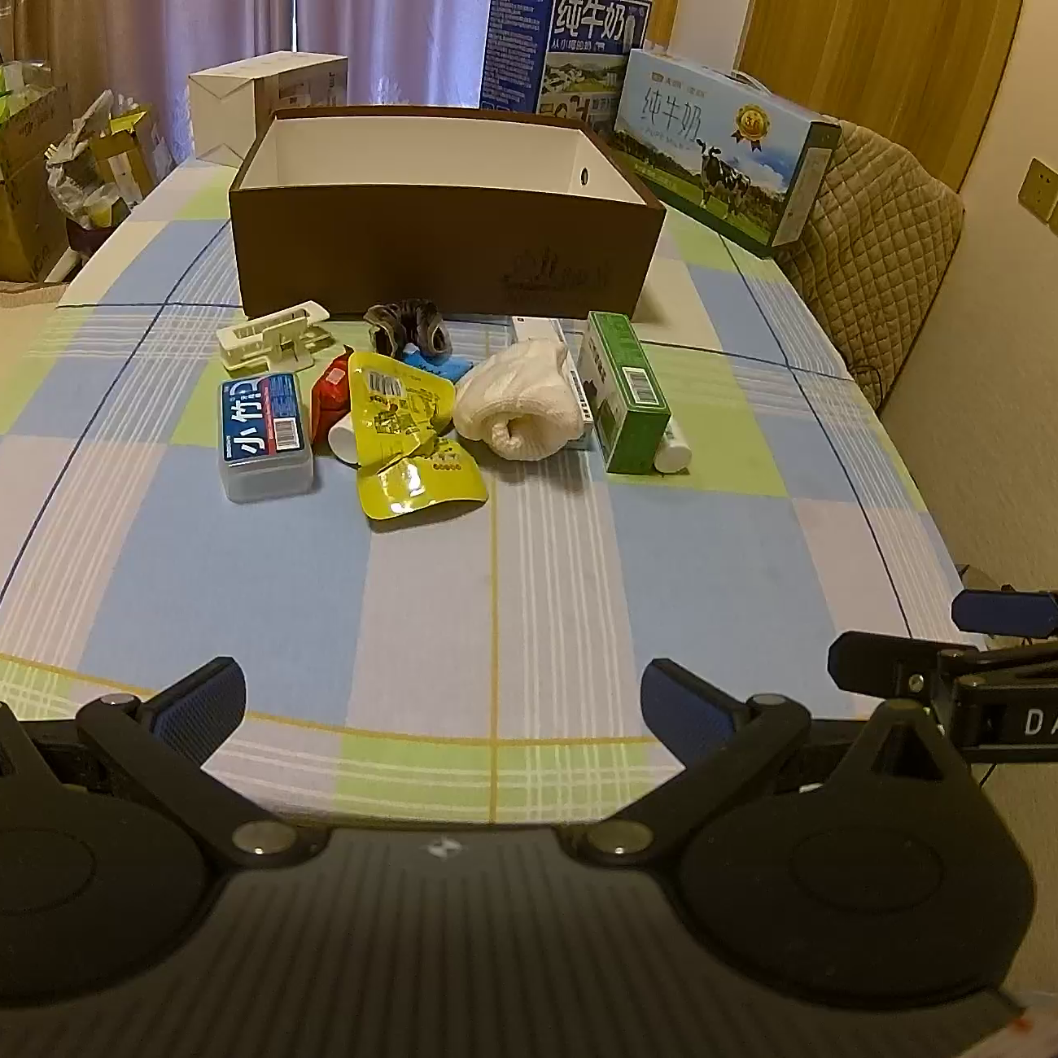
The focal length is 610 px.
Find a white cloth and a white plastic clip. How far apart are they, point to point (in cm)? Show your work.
White cloth: at (516, 402), depth: about 34.5 cm
White plastic clip: at (267, 343), depth: about 41.6 cm
Difference across the image: about 18.0 cm
Depth difference = 41.6 - 34.5 = 7.1 cm
Straight-line distance = sqrt(difference across the image^2 + depth difference^2) = sqrt(18.0^2 + 7.1^2) = 19.3 cm
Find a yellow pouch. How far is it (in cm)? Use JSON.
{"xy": [412, 468], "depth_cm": 35.7}
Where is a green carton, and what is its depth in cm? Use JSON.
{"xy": [624, 395], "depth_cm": 36.5}
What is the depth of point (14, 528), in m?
0.326
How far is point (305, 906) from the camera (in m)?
0.049
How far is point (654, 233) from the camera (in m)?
0.439
